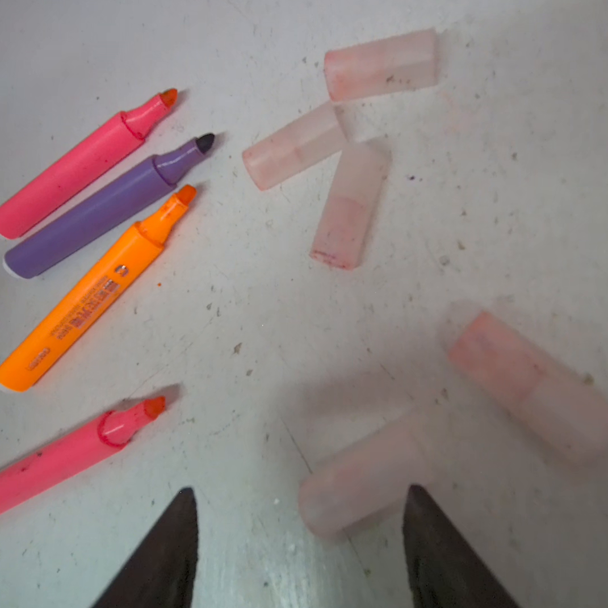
1. To push the purple pen at pixel (154, 176) toward the frosted pen cap at pixel (389, 65), should I put my hand on the right or left side of the purple pen at pixel (154, 176), as seen from the camera?
A) left B) right
A
2. Looking through the camera, which side of the frosted pen cap at pixel (389, 65) does the purple pen at pixel (154, 176) not sit on, right or left?
A) left B) right
B
3. If this picture were projected onto a screen, which side would the pink pen at pixel (60, 460) be on for the audience in front: right or left?
A) right B) left
B
